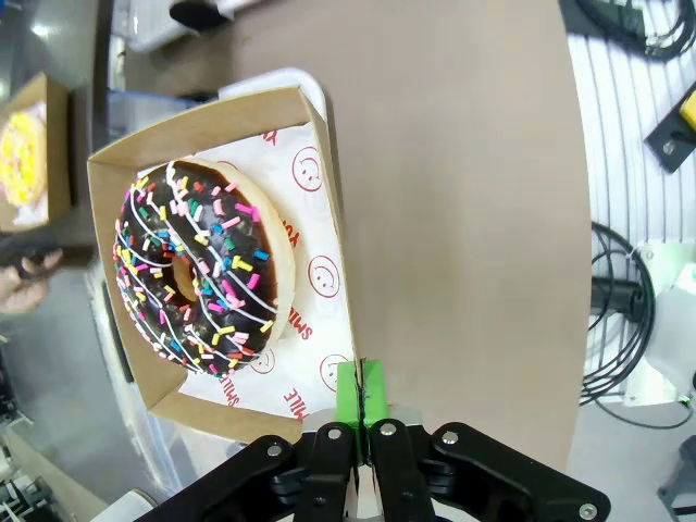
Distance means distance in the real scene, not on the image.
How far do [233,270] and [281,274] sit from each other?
0.018 meters

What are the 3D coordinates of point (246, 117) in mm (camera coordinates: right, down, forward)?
(-39, -58, 143)

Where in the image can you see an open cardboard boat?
(314, 120)

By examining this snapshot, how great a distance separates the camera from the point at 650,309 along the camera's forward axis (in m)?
0.400

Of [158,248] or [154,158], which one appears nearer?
[158,248]

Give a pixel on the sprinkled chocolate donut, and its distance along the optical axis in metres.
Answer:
[202, 266], 0.138 metres

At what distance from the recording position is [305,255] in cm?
15.8

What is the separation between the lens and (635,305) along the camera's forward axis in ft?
1.337

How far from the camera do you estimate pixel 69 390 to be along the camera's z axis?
97.41 inches

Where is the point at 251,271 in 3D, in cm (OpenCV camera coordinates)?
(-3.3, 0.2, 13.5)

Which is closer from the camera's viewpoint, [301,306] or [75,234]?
[301,306]

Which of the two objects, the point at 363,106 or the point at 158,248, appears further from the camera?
the point at 363,106

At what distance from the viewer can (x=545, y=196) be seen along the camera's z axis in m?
0.341

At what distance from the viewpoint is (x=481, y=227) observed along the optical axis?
1.209ft

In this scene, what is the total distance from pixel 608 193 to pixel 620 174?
3.2 centimetres

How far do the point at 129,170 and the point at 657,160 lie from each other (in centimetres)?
58.0

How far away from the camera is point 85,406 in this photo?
2.397m

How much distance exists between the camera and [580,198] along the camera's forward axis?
32.8 cm

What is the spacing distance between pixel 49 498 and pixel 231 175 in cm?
631.2
